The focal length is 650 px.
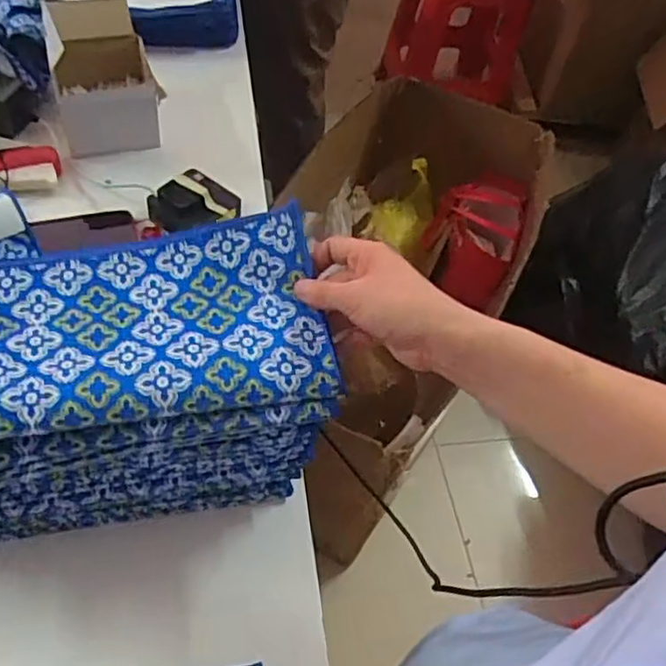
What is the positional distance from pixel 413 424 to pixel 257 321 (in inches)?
26.87

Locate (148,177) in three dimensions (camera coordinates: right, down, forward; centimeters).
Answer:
(-22.9, -19.3, 79.4)

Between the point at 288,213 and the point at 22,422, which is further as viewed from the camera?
the point at 288,213

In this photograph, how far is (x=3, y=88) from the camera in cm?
74.5

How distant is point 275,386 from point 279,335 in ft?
0.129

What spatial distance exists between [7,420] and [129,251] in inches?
5.91

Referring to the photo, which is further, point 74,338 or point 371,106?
point 371,106

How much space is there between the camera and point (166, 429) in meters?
0.400

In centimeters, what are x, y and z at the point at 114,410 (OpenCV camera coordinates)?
(-13.1, 4.6, 38.2)

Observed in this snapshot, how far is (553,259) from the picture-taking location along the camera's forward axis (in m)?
1.591

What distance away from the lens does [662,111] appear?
2124mm

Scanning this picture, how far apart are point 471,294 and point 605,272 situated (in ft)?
1.078

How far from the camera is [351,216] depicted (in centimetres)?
127.4

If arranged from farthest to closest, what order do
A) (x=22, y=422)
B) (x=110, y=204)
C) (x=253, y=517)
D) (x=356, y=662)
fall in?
(x=356, y=662) > (x=110, y=204) > (x=253, y=517) > (x=22, y=422)

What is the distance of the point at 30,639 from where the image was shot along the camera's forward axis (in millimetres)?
454

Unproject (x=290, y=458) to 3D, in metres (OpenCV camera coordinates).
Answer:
(-0.031, 0.090, 0.466)

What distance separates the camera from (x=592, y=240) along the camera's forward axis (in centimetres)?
160.8

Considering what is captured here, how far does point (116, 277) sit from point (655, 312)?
1245 mm

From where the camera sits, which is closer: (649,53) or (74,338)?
(74,338)

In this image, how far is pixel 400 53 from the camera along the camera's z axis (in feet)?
7.796

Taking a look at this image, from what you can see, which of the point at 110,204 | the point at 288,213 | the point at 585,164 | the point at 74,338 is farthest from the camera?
the point at 585,164

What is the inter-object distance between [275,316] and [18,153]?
0.469 metres

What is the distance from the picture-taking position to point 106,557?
496mm
